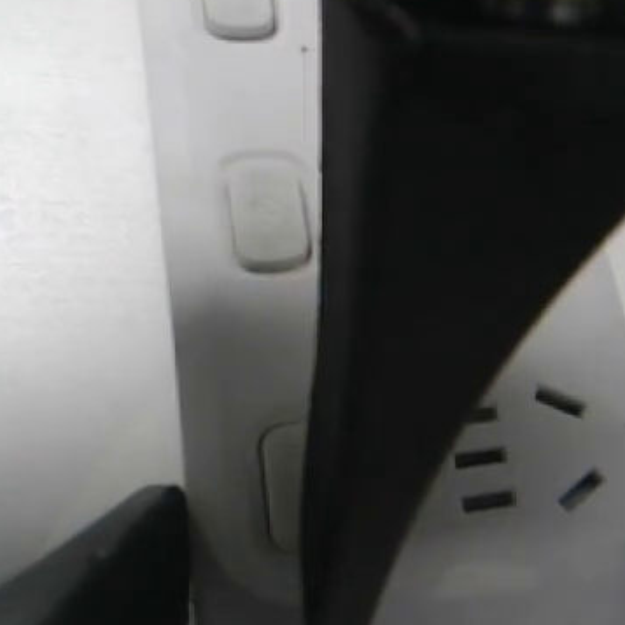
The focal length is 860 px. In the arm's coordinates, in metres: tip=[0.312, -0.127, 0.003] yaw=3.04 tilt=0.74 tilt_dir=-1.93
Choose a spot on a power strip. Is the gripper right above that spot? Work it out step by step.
Power strip: pixel (582, 571)
Where the gripper would land: (449, 584)
Offset right in the picture: about 0.016 m
Offset up in the picture: about 0.002 m
Picture right, in the arm's axes = (cos(yaw), sin(yaw)) = (cos(3.04), sin(3.04)) = (-0.995, 0.101)
Picture up, in the arm's axes = (-sin(yaw), cos(yaw)) = (-0.101, -0.995)
Move = offset right * picture right + offset up * picture up = 0.016 * (-0.995, 0.101) + 0.002 * (-0.101, -0.995) = (-0.016, 0.000) m
New position = tip + move = (0.312, -0.127) + (-0.016, 0.000) = (0.296, -0.127) m
Length of the move = sqrt((-0.016)^2 + 0.000^2) = 0.016 m
Lined up (within 0.02 m)? 0.016 < 0.02, so yes
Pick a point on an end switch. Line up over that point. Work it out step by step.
End switch: pixel (279, 489)
Where the gripper would land: (449, 584)
Offset right in the picture: about -0.024 m
Offset up in the picture: about 0.012 m
Picture right, in the arm's axes = (cos(yaw), sin(yaw)) = (cos(3.04), sin(3.04)) = (-0.995, 0.101)
Picture up, in the arm's axes = (-sin(yaw), cos(yaw)) = (-0.101, -0.995)
Move = offset right * picture right + offset up * picture up = -0.024 * (-0.995, 0.101) + 0.012 * (-0.101, -0.995) = (0.023, -0.014) m
New position = tip + move = (0.312, -0.127) + (0.023, -0.014) = (0.335, -0.141) m
Length of the move = sqrt(0.023^2 + (-0.014)^2) = 0.027 m
Lined up to begin with (within 0.02 m)? 0.027 >= 0.02, so no
